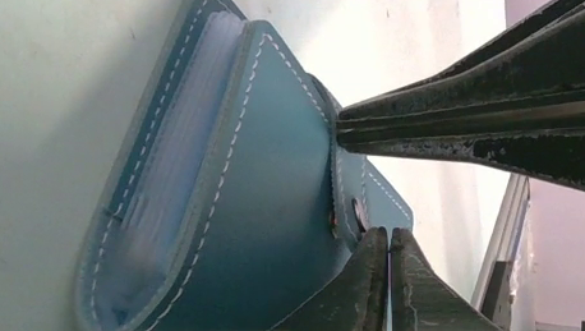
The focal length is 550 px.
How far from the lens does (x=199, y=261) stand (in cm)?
9.8

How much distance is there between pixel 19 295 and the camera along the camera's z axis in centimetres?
9.6

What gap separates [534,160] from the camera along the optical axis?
0.107 meters

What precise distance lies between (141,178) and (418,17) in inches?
7.68

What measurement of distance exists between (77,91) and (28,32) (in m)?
0.012

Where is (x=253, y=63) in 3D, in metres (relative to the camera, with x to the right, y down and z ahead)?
(-0.007, -0.021, 0.114)

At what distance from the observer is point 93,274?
0.104m

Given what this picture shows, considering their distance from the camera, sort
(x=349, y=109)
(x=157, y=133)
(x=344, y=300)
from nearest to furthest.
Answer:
(x=344, y=300), (x=157, y=133), (x=349, y=109)

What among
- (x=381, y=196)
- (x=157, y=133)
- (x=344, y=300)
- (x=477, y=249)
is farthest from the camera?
(x=477, y=249)

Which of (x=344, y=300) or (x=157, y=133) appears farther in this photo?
(x=157, y=133)

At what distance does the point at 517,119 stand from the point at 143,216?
0.250 ft

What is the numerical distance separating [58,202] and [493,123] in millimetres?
84

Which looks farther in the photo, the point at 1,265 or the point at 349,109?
the point at 349,109

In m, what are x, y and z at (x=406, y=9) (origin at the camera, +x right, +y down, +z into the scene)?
(0.054, -0.073, 0.252)

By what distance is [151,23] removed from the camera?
4.69 inches

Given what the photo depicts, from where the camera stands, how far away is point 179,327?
0.314 ft

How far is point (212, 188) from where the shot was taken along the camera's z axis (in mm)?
102

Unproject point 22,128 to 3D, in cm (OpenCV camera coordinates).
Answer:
(-4.2, -0.6, 9.6)

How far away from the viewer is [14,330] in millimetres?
95

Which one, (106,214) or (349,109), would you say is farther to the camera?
(349,109)

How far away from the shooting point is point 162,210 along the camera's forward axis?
11.1cm

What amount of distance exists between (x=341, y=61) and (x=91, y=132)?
107mm

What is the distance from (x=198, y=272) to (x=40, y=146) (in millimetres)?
33
